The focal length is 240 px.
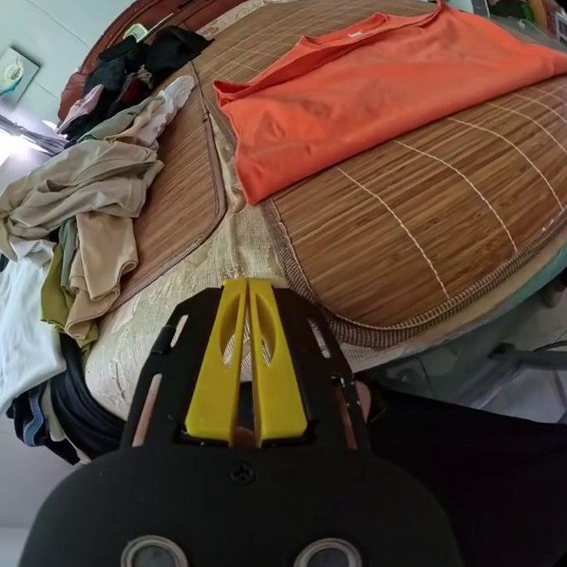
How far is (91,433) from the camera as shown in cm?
36.7

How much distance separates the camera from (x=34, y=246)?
373mm

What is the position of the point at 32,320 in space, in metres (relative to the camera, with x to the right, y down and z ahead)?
(-0.591, 0.087, 0.363)

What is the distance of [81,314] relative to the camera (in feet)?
1.25

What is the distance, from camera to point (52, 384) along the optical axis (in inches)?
14.32

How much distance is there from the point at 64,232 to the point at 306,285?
1.950 ft

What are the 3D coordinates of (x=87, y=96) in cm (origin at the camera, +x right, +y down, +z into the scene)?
(-126.8, -132.3, 97.6)

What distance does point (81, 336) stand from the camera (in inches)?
14.98

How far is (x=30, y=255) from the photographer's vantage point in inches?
14.86

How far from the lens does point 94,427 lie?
35.8 centimetres

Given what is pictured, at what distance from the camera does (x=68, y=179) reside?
425 mm

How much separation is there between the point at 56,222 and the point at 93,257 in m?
0.16

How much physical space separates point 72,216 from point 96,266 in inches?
6.52

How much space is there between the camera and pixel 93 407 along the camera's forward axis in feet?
1.10

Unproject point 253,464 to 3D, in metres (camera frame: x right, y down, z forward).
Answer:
(-0.006, 0.044, 0.048)
